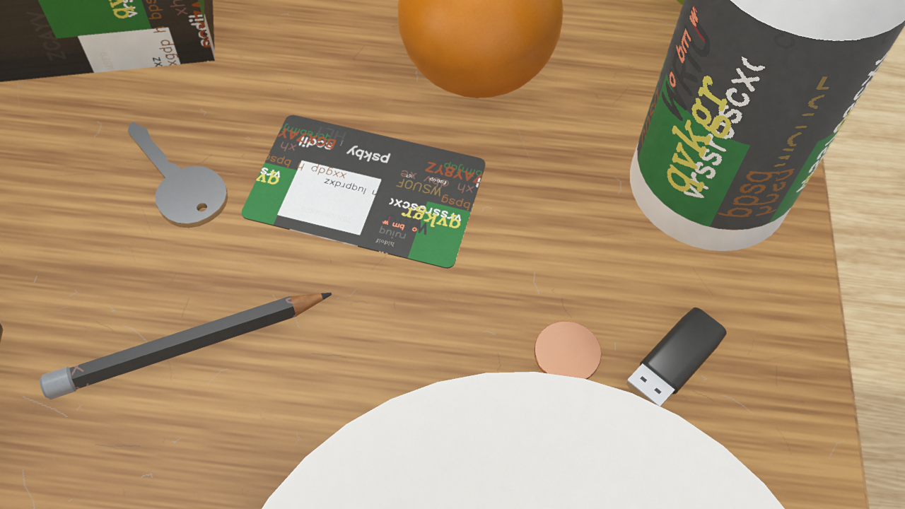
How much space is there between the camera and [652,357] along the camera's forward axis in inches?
12.26

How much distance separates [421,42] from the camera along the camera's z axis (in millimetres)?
343

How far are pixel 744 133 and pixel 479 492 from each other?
0.144m

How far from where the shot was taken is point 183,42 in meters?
0.376

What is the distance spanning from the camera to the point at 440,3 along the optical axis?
1.089ft

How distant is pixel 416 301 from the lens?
330 mm

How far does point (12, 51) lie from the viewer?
365 mm

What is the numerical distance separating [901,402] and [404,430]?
109.9 centimetres

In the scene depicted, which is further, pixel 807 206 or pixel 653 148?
pixel 807 206

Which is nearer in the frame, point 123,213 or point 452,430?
point 452,430

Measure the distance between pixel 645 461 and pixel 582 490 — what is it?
2.2cm

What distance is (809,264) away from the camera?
0.343 meters

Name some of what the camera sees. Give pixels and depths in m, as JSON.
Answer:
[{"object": "coin", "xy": [568, 350], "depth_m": 0.319}, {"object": "pencil", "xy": [174, 345], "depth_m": 0.308}]

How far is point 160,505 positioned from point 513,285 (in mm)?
144

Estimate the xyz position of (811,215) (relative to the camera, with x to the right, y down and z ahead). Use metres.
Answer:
(0.143, -0.015, 0.355)

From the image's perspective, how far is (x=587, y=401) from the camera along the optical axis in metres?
0.289

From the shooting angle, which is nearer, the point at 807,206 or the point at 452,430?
the point at 452,430

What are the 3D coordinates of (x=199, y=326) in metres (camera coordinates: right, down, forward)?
(-0.089, 0.025, 0.312)
